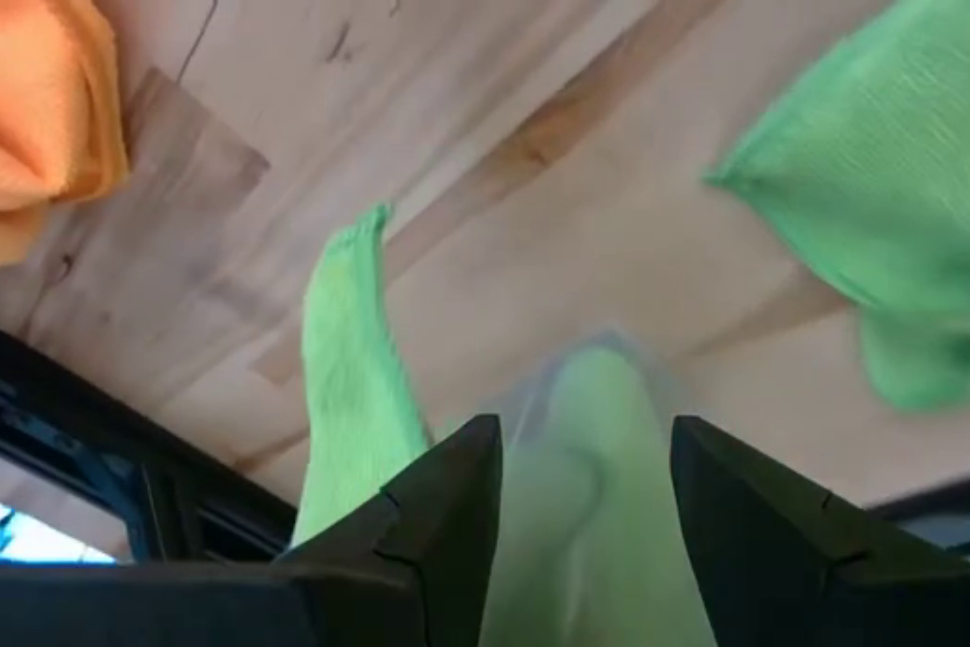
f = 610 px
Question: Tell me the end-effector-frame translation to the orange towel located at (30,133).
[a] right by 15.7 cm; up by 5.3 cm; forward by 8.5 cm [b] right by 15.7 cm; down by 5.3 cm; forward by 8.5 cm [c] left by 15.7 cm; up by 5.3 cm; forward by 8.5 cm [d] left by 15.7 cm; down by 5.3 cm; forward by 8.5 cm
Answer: [c]

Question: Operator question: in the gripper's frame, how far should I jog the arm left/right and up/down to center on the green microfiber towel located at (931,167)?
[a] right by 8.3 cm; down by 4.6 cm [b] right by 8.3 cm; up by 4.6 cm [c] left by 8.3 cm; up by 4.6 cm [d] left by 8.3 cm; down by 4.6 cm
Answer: [b]

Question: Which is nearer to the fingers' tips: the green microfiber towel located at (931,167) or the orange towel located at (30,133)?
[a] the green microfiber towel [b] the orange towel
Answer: [a]

